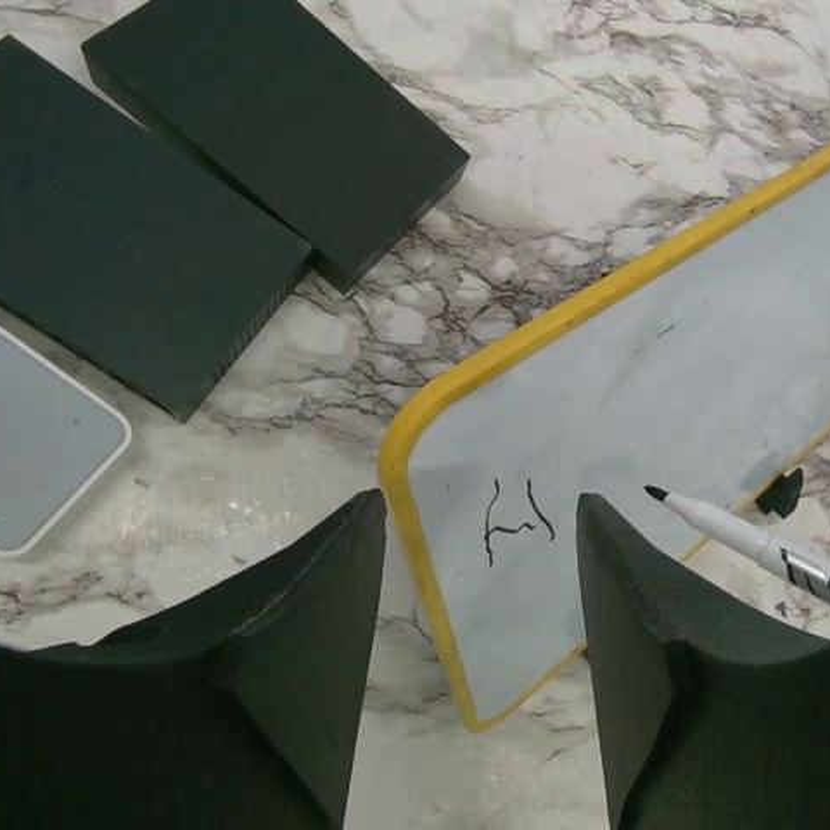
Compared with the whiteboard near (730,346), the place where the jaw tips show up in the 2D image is lower.
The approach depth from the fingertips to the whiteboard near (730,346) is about 9.1 cm.
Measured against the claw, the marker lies right.
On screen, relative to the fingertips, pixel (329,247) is higher.
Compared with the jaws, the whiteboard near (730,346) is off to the right.
